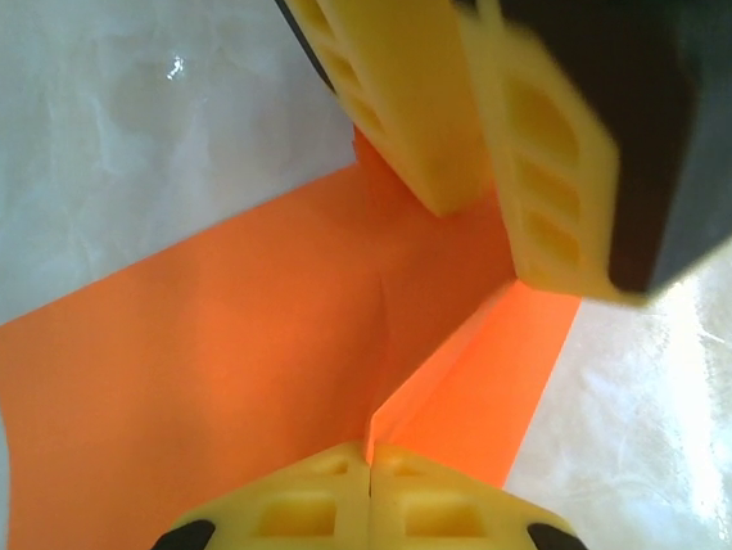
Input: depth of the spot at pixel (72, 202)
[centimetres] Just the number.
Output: 13.0
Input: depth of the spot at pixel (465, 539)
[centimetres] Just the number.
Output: 6.0
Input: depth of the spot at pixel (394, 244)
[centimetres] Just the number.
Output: 12.5
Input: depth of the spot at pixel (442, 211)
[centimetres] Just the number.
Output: 11.6
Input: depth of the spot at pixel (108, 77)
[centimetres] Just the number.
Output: 13.3
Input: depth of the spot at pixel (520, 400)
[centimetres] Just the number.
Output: 11.8
